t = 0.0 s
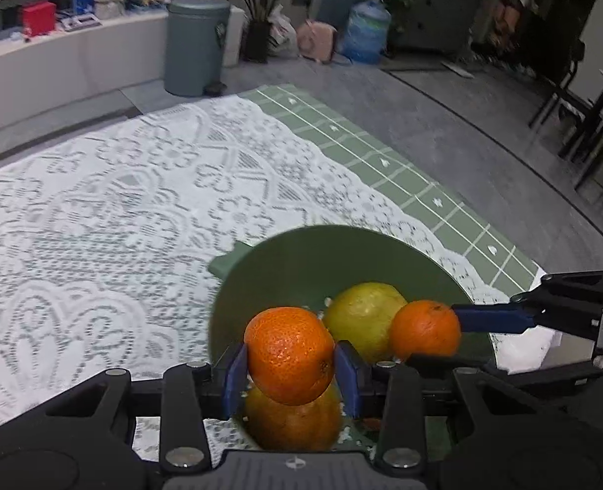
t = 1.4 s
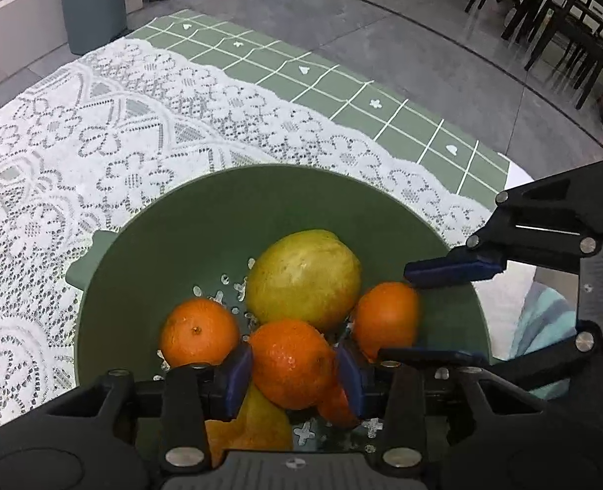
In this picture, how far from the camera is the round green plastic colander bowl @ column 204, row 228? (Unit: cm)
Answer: 20.8 cm, roughly.
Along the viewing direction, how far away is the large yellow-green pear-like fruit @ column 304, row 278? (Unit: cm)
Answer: I'd say 19.6 cm.
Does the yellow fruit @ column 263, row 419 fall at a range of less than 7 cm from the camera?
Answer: no
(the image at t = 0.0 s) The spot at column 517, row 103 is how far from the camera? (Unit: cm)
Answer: That's 275.1 cm.
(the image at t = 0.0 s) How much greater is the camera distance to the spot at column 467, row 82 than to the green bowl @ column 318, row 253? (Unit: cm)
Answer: Looks like 234.6 cm.
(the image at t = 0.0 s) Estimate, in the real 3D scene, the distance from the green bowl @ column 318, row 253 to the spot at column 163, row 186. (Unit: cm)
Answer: About 21.3 cm.
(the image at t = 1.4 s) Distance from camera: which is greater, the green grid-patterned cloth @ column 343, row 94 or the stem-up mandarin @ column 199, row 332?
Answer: The farther one is the green grid-patterned cloth.
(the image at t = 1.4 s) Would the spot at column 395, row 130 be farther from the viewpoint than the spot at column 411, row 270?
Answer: yes
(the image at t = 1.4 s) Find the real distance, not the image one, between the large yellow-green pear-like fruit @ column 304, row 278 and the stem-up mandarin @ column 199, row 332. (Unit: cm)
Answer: About 6.4 cm, straight-line.
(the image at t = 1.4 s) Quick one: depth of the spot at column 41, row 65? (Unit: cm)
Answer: About 104.0 cm from the camera.
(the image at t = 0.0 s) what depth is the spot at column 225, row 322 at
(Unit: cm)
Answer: I'd estimate 22.5 cm.
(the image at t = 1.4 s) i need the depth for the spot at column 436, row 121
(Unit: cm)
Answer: I'd estimate 40.5 cm.
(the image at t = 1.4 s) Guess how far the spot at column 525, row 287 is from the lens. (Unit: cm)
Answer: About 29.9 cm from the camera.
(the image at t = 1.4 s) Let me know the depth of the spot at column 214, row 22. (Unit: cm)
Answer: I'd estimate 47.4 cm.
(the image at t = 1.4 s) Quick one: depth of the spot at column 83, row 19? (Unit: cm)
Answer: Around 98.4 cm.
